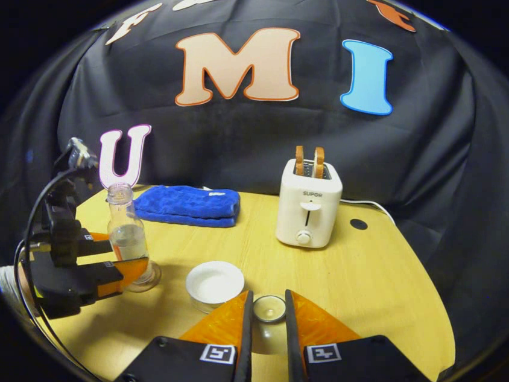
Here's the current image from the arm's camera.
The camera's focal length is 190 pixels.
Putting the white toaster at (310, 195) and the bottle at (126, 231) in a lunchbox without changing their sideways order in the image, on which side does the white toaster at (310, 195) end up: right or left?
Answer: right
Someone told to hand over the left one of the white toaster at (310, 195) and the bottle at (126, 231), as seen in this photo, gives the white toaster at (310, 195). Was that wrong?
Answer: yes
